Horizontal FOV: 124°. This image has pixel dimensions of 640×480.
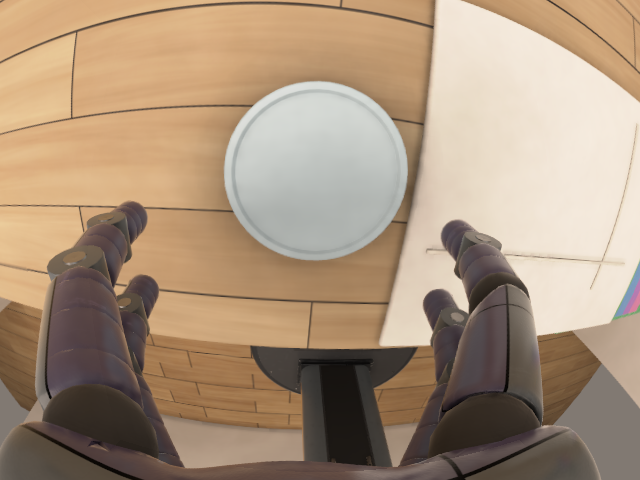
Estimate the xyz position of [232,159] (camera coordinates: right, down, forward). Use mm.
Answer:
(-52, -48, 167)

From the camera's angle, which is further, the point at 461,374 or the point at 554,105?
the point at 554,105

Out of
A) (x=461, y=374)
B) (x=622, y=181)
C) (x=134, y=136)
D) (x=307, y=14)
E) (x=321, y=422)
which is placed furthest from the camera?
(x=321, y=422)

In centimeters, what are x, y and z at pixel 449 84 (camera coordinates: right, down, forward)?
(9.5, -11.5, 18.3)

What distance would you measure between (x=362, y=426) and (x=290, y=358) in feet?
1.11

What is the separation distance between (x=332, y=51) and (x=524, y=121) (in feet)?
0.54

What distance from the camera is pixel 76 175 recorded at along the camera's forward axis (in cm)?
19.5

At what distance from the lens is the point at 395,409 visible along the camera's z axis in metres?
1.53

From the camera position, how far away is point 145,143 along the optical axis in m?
0.19

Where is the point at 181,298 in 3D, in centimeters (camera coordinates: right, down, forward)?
(-12.9, 5.4, 25.0)

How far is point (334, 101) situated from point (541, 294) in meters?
0.30

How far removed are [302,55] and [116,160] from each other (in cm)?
16.7

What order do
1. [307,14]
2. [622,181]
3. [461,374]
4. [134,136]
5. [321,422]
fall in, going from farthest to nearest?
1. [321,422]
2. [622,181]
3. [134,136]
4. [307,14]
5. [461,374]

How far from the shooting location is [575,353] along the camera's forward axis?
5.213 ft

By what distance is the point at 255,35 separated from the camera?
0.17 metres

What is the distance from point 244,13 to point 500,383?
0.24 meters

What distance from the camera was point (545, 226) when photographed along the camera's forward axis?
230mm

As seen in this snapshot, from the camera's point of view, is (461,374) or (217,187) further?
(217,187)

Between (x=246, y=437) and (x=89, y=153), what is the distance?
179.8cm

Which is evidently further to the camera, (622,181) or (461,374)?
(622,181)

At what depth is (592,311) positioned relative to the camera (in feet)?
0.94

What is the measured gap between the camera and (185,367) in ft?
4.24

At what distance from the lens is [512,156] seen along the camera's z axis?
204 mm
